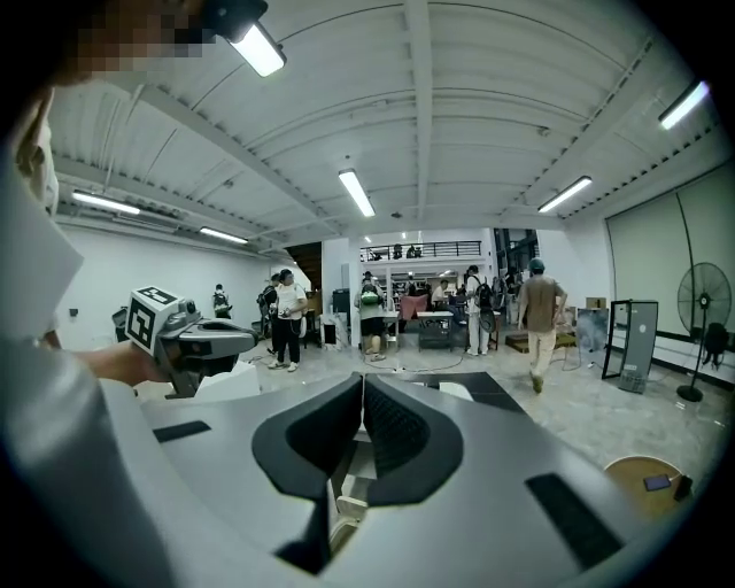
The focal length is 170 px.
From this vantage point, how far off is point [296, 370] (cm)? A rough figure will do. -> 269 cm
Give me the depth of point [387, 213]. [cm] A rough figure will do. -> 350 cm
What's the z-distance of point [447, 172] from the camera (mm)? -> 2079 mm
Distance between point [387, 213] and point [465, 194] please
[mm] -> 1587 mm
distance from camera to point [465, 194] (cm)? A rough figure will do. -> 259 cm
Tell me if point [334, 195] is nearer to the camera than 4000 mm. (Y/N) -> Y
